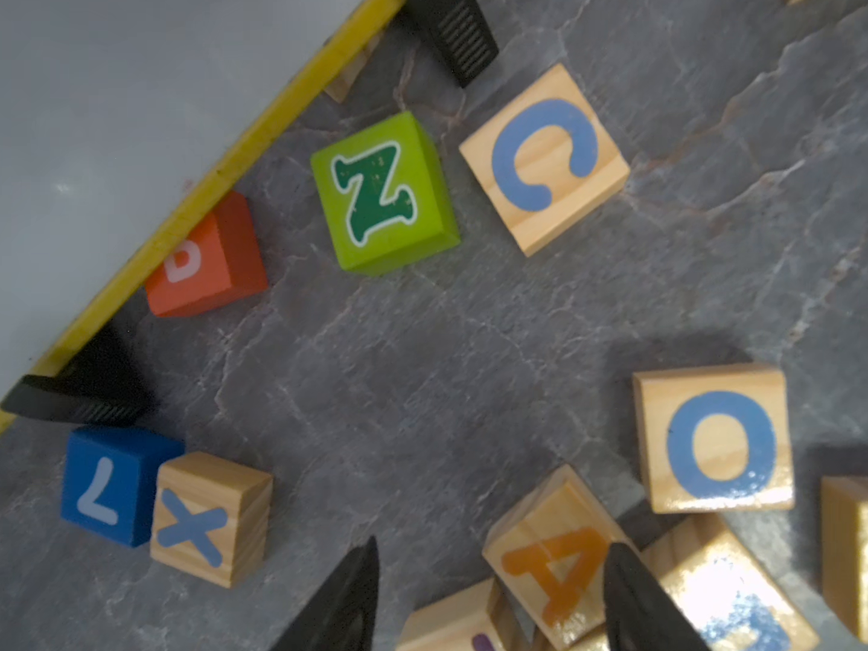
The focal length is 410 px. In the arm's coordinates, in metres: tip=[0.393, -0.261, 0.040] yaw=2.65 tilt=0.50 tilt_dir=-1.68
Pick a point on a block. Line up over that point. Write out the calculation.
Block: pixel (555, 578)
Where the gripper would land: (484, 551)
Error right in the picture ≈ 0.017 m
Error up in the picture ≈ -0.004 m
Picture right, in the arm's axes = (cos(yaw), sin(yaw)) = (cos(2.65), sin(2.65)) = (-0.882, 0.472)
Picture up, in the arm's axes = (-sin(yaw), cos(yaw)) = (-0.472, -0.882)
Move = error right × picture right + error up × picture up = 0.017 × (-0.882, 0.472) + (-0.004) × (-0.472, -0.882) = (-0.013, 0.012) m
Goal = tip + move = (0.393, -0.261) + (-0.013, 0.012) = (0.380, -0.249) m
Distance to move = √((-0.013)² + 0.012²) = 0.018 m
Lined up before moving (within 0.02 m)? 0.018 < 0.02, so yes
